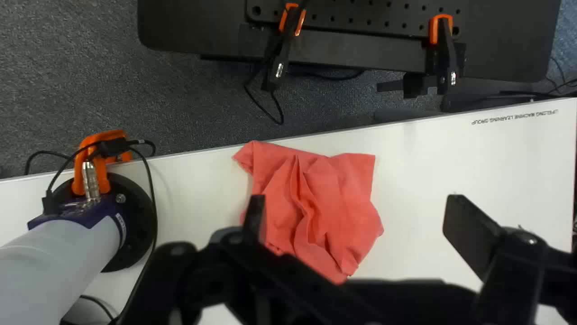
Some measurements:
Could you estimate how far the point at [333, 275] is from the camera (inches)?
Answer:
20.4 inches
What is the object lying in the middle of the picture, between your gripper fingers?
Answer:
A crumpled cloth
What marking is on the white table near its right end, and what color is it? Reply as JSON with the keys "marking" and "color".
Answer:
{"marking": "printed text", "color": "black"}
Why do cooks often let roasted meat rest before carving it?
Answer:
So it keeps more of its juices
Depth-wise, the point at [276, 289] or the point at [419, 189]: which comes first?
Answer:
the point at [276, 289]
What distance separates the point at [451, 302] from the camera (inches)?
Answer:
3.4 inches
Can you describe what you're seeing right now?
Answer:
I'm looking down past my black gripper at a crumpled coral-red cloth on a white table, with part of a robot arm at the left and a dark surface with orange and black clamps at the top.
Based on this photo, what's the distance between the point at [407, 69] and the point at [310, 203] (inches)?
Answer:
9.6 inches
